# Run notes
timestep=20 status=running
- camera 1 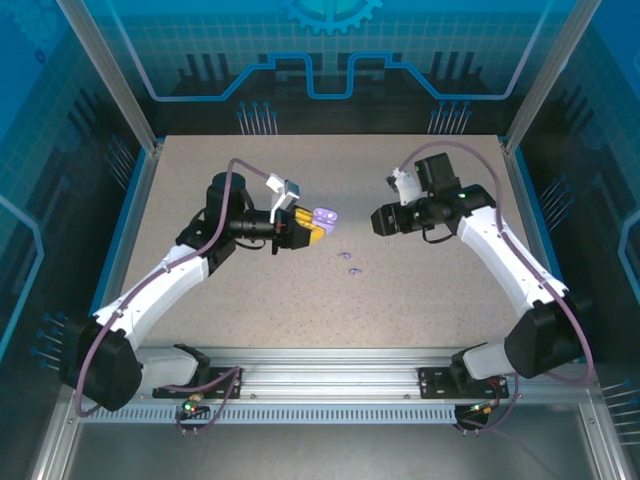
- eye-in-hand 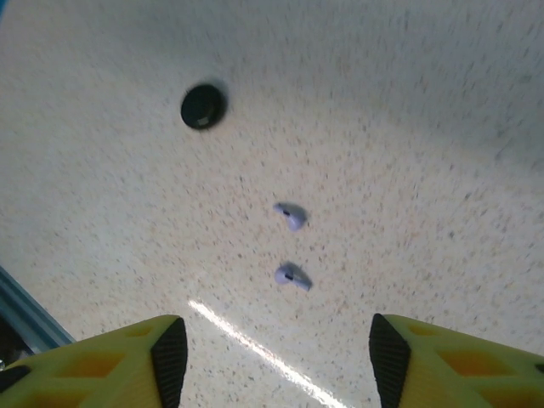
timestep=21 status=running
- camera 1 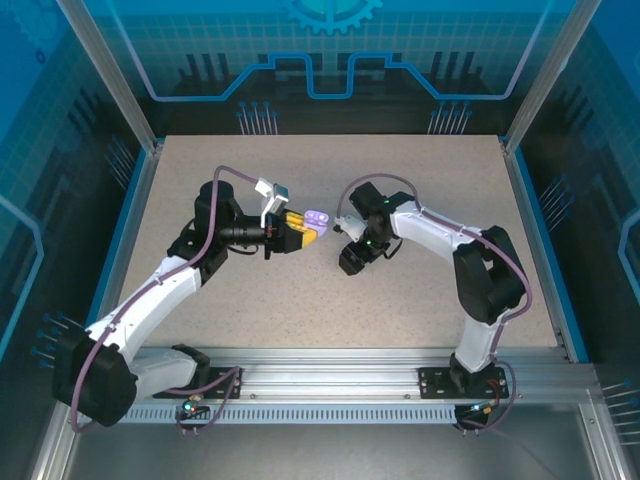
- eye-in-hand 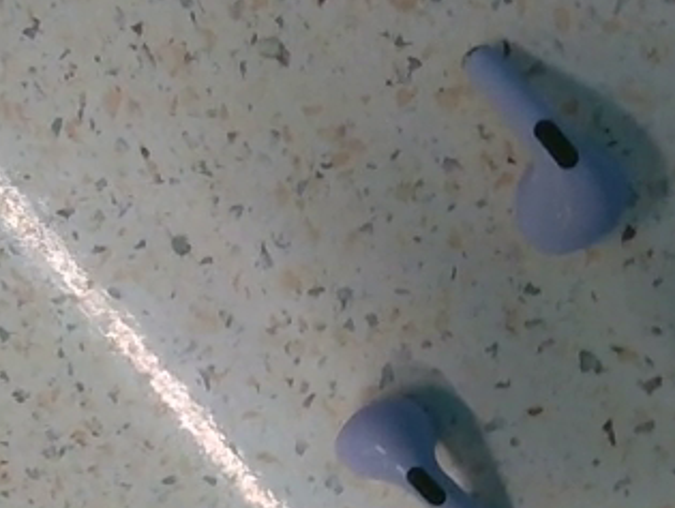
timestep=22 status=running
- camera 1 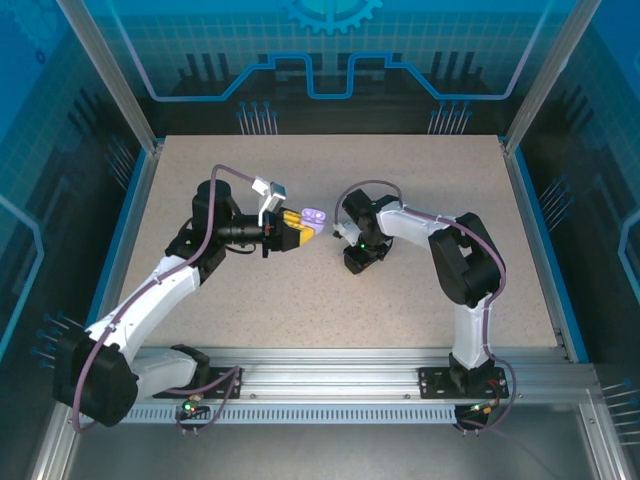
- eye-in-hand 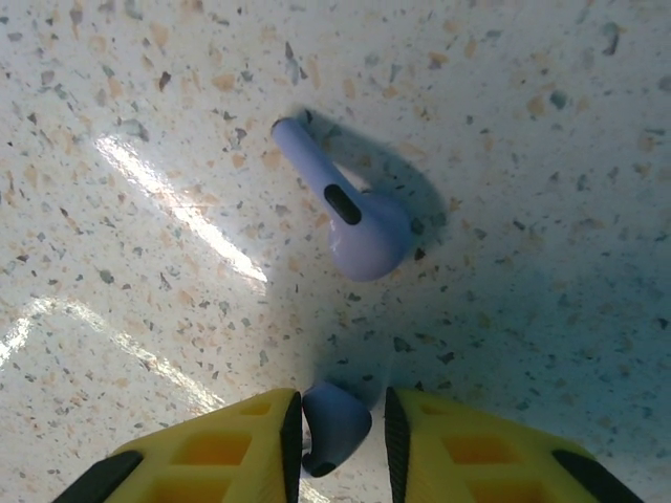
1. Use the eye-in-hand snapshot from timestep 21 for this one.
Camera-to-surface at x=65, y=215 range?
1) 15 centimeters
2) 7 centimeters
1
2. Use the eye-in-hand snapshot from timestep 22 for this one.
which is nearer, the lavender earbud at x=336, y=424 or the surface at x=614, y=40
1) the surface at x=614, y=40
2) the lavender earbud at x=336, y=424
1
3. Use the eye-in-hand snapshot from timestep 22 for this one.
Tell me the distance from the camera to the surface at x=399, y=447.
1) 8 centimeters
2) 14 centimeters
1
